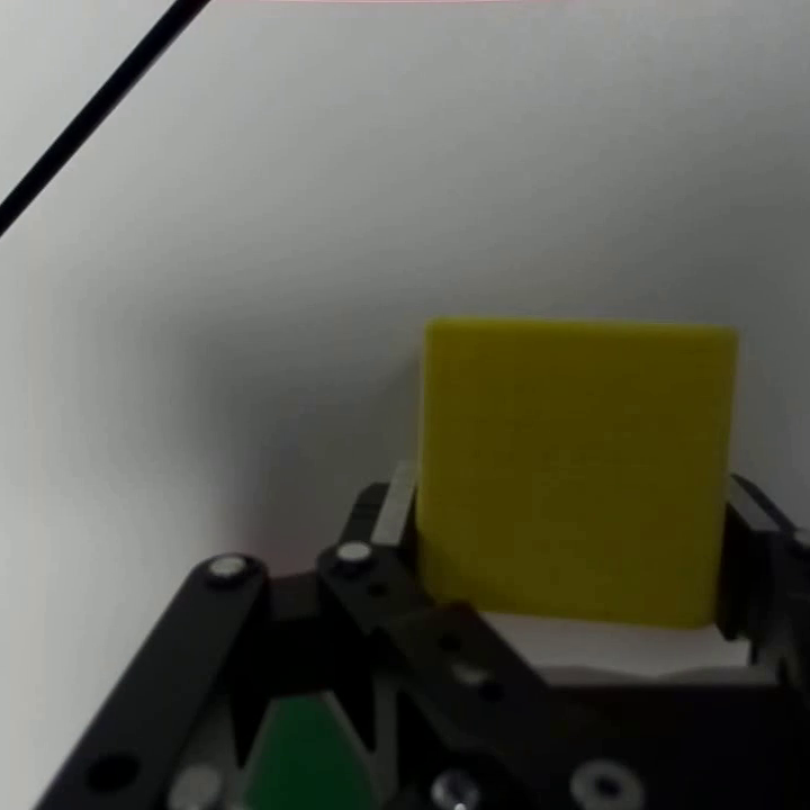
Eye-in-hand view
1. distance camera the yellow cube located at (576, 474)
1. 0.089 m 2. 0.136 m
2
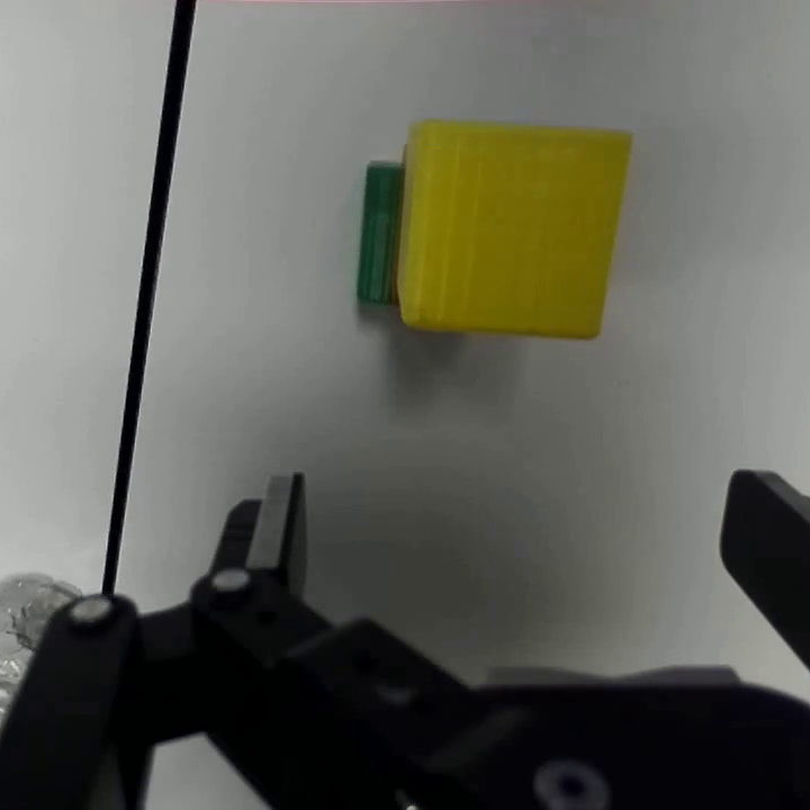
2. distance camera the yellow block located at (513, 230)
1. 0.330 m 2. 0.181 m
2
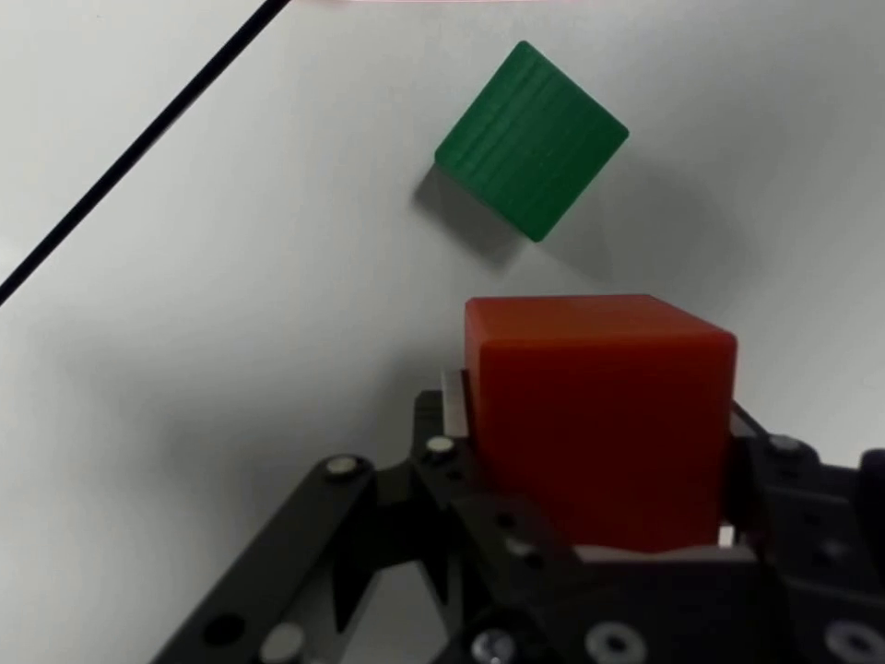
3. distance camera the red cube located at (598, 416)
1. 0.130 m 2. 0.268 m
1
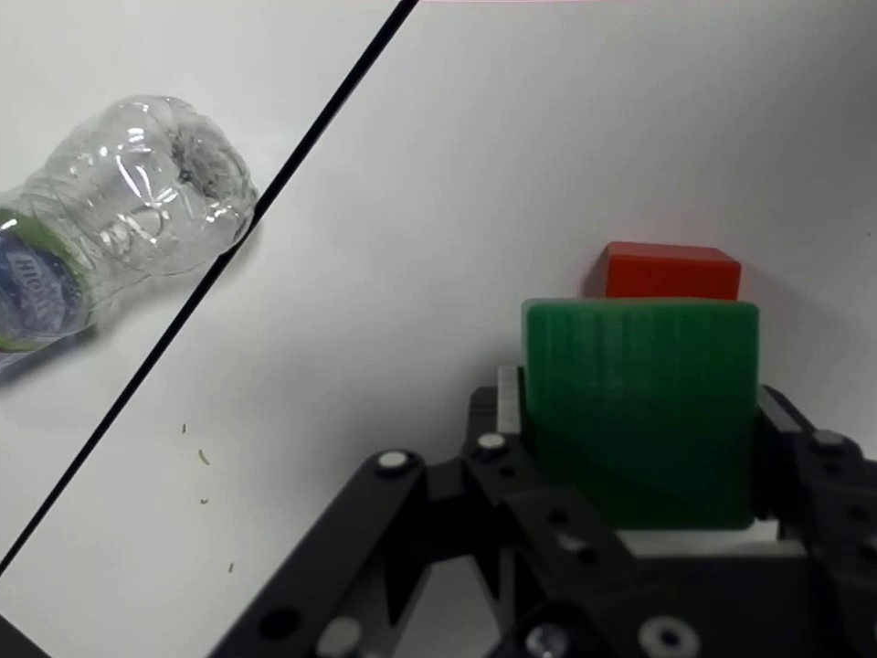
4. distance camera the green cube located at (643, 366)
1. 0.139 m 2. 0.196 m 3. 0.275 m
1
